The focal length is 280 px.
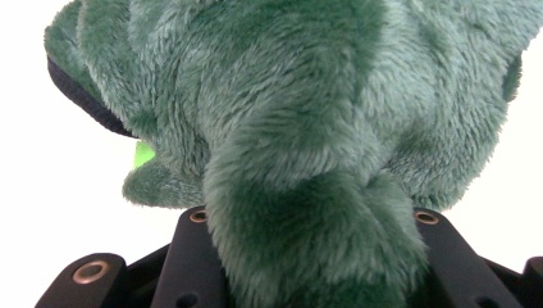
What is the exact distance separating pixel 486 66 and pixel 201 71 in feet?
0.26

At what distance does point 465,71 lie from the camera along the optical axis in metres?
0.08

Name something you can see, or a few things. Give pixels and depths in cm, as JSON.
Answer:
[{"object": "plush toy", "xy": [307, 128], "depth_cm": 6.6}]

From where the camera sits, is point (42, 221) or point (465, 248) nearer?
point (465, 248)

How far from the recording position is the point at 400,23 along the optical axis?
0.07 meters

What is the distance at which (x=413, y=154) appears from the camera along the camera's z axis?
8.4 centimetres

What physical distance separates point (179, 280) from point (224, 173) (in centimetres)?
2.5

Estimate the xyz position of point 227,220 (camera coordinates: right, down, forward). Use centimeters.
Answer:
(-1.1, 1.6, 6.7)

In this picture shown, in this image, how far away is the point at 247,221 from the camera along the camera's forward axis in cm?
6.6

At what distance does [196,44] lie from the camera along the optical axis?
0.07m

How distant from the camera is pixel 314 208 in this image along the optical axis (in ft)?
0.20

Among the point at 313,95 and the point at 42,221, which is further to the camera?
the point at 42,221

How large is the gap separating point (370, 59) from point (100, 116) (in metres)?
0.09

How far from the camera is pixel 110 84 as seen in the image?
0.271 feet

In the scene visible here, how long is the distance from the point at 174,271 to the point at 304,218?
0.101ft

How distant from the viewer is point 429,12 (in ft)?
0.24

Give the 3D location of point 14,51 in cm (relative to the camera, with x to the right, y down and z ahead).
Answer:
(-11.5, -4.6, 12.4)
